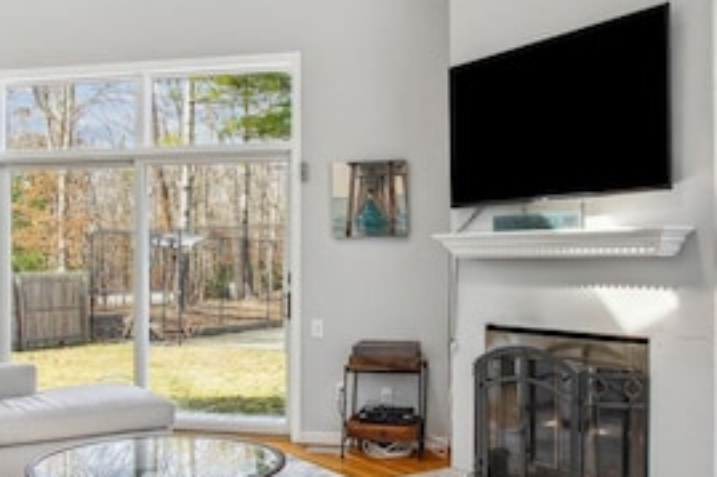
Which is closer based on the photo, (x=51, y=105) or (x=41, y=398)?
(x=41, y=398)

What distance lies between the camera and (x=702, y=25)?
351 centimetres

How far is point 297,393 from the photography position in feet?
17.4

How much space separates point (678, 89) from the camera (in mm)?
3590

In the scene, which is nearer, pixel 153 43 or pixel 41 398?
pixel 41 398

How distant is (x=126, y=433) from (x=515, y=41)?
9.44ft

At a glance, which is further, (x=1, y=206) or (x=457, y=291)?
(x=1, y=206)

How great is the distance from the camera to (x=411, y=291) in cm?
518

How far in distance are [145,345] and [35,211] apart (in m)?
1.26

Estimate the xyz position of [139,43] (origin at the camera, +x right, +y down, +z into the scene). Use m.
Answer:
(-1.52, -1.33, 5.50)

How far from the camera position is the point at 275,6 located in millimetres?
5381

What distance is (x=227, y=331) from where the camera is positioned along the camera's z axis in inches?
218

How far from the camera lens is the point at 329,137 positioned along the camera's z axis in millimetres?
5314

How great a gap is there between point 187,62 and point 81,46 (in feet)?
2.64

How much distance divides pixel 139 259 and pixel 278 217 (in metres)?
1.04

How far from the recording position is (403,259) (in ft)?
17.1

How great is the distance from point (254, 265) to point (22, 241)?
68.2 inches

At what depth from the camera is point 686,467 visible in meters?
3.50

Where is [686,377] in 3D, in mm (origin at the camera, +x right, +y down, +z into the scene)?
(1414, 608, 3507)

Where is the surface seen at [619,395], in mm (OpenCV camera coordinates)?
(1201, 735, 3724)

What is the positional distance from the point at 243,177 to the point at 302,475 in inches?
84.2
